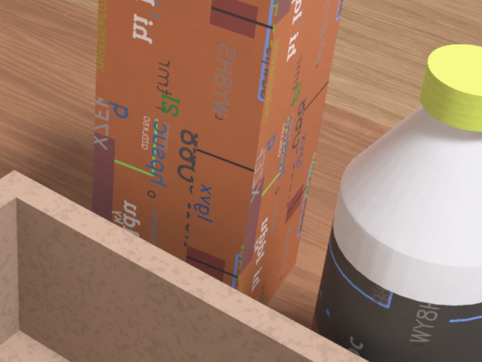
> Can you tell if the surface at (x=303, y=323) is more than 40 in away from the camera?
Nope.
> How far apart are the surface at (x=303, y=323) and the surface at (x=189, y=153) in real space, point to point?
Approx. 4.6 in.
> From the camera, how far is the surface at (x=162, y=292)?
Approx. 15.8 in.
